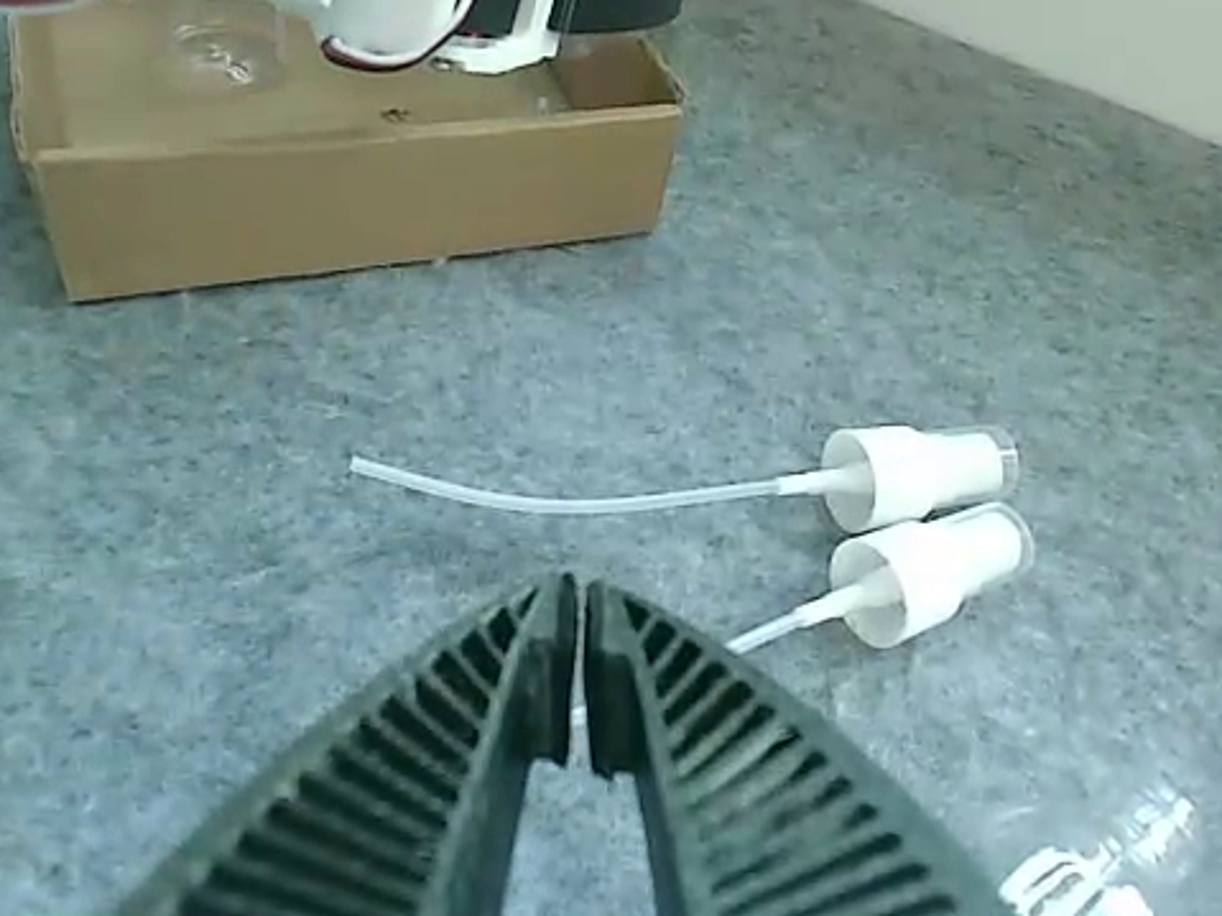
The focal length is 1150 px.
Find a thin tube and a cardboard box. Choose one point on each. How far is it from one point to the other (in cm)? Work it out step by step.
Thin tube: at (417, 483), depth: about 24.6 cm
Cardboard box: at (167, 184), depth: about 25.2 cm
Gap across the image: about 8.5 cm
Depth gap = 25.2 - 24.6 = 0.6 cm
Distance = sqrt(gap across the image^2 + depth gap^2) = sqrt(8.5^2 + 0.6^2) = 8.5 cm
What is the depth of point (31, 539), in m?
0.223
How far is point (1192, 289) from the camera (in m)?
0.346
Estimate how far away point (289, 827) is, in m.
0.087
